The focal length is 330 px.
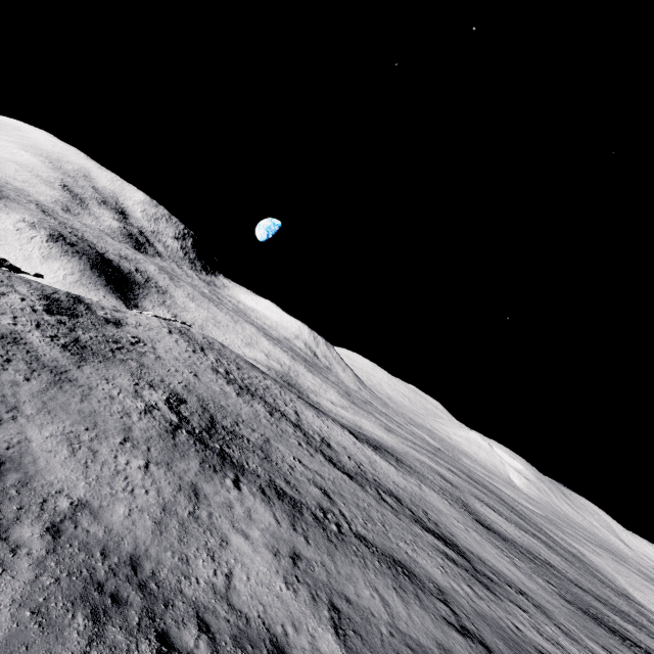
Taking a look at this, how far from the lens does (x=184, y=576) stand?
852 cm

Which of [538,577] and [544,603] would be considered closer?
[544,603]

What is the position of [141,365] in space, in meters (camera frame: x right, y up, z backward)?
(-13.44, -2.78, -23.69)

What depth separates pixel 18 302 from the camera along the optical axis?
21141 millimetres

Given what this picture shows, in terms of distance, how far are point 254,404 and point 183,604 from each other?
970 inches

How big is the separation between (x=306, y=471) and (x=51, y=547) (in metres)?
16.5

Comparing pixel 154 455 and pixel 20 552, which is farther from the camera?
pixel 154 455

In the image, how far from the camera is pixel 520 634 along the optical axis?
16703 millimetres

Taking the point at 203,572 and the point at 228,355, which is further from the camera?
the point at 228,355

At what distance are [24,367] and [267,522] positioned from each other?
1234cm

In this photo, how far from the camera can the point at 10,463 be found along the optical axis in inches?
345

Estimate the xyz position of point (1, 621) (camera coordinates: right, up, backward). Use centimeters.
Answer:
(-530, -480, -532)

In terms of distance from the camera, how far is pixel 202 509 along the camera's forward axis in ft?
37.9

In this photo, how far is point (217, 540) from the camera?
10492 mm

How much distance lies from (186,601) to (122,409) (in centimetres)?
1034

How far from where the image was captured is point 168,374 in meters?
25.2

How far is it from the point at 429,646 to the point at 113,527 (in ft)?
36.5

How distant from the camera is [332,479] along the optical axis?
2375 centimetres

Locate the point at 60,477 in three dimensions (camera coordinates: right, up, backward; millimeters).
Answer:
(-7549, -4274, -9273)

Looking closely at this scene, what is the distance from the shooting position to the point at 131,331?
3017cm

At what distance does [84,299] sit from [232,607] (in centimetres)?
3230

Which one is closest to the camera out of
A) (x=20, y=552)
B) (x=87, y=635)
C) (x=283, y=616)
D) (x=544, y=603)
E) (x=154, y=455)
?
(x=87, y=635)

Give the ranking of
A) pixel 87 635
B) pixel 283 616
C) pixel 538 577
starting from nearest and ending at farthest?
1. pixel 87 635
2. pixel 283 616
3. pixel 538 577
